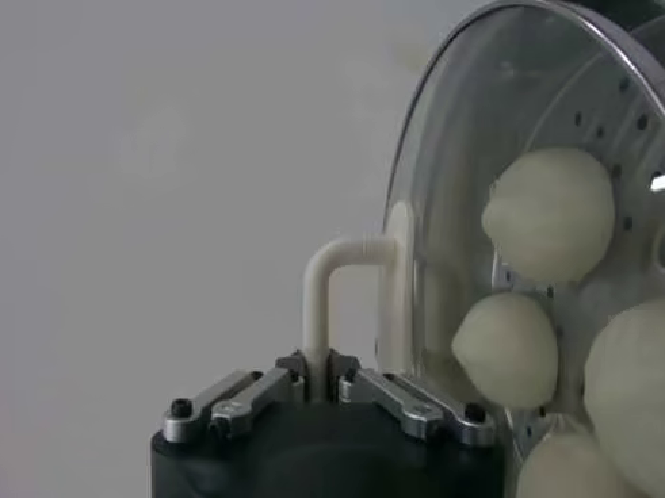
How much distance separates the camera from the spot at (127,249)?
The spot at (127,249) sits about 0.508 meters away.
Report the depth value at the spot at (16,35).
Roughly 0.533 meters.
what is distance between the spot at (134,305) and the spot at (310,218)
0.231 meters
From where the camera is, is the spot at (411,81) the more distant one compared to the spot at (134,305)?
yep
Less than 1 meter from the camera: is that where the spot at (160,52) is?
yep
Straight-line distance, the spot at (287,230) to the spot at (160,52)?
roughly 0.282 meters
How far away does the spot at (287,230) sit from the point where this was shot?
Around 0.537 meters.
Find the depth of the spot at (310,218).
The spot at (310,218) sits about 0.543 meters away.
